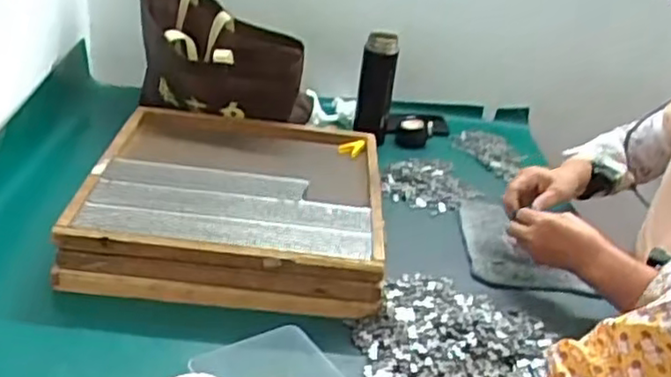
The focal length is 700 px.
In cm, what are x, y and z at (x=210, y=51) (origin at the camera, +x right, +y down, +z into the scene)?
(-18.9, -20.7, 106.1)

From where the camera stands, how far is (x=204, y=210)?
89.3 cm

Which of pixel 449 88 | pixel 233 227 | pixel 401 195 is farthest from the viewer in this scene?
pixel 449 88

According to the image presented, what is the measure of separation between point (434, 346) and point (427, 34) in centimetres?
66.3

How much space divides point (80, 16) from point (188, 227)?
675mm

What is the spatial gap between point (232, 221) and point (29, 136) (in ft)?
1.234

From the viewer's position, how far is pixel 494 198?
1137 millimetres

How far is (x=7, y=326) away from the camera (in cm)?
74.8

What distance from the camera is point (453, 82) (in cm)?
132.4

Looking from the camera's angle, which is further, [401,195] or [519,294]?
[401,195]

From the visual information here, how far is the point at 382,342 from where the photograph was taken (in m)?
0.807

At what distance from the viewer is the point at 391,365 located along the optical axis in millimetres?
778

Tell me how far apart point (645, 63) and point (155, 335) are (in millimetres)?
1124

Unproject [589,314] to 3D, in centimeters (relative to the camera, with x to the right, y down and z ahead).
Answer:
(32.6, 16.1, 89.9)

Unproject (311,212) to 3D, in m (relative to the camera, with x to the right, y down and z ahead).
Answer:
(-0.031, 0.031, 0.905)

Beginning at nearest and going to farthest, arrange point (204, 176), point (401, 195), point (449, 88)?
1. point (204, 176)
2. point (401, 195)
3. point (449, 88)

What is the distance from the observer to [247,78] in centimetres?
108.7

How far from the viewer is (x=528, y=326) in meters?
0.854

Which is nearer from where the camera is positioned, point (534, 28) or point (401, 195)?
point (401, 195)

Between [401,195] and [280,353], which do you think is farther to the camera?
[401,195]

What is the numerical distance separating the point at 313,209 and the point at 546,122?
63.8 centimetres

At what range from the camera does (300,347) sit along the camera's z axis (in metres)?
0.744

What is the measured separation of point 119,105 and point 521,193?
0.750 metres
